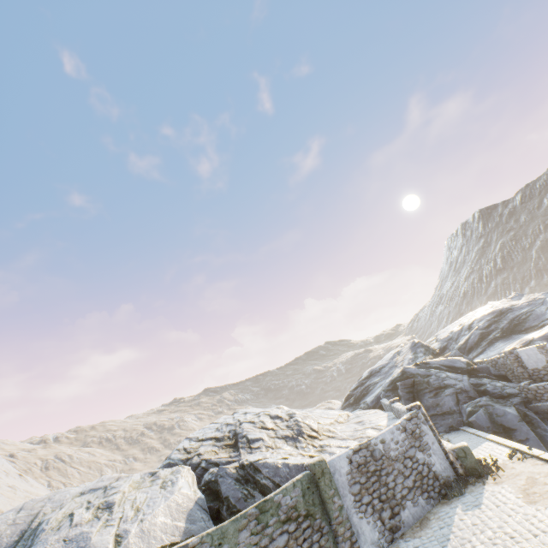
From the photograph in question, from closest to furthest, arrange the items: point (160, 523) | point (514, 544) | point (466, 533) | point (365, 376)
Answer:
1. point (514, 544)
2. point (466, 533)
3. point (160, 523)
4. point (365, 376)

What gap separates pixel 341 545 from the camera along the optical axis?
8.94 metres

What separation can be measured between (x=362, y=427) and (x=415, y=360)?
11709 millimetres

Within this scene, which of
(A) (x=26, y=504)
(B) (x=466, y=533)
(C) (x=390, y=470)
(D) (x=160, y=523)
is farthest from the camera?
(A) (x=26, y=504)

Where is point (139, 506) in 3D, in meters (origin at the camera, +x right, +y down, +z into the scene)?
(-5.07, 8.80, 10.37)

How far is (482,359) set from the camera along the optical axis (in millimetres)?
24266

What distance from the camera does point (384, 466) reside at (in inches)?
429

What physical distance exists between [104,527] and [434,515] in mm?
11718

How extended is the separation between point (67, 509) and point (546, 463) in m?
18.6

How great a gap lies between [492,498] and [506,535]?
2246 millimetres

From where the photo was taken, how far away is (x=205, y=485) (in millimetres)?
13266

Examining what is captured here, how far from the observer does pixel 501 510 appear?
29.0ft

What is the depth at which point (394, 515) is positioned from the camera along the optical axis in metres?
10.0

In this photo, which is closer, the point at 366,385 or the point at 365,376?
the point at 366,385

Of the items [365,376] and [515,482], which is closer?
[515,482]

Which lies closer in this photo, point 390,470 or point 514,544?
point 514,544

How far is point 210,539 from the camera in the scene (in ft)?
26.5

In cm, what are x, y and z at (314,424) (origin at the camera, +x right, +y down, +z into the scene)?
(282, 1041, 1898)

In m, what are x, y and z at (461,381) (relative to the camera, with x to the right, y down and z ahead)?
(13.51, 7.76, 19.78)

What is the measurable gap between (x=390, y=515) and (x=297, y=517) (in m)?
3.70

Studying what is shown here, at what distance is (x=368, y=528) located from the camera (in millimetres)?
9547

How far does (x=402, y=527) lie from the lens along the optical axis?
9898 millimetres

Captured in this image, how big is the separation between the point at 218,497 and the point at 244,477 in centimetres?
133
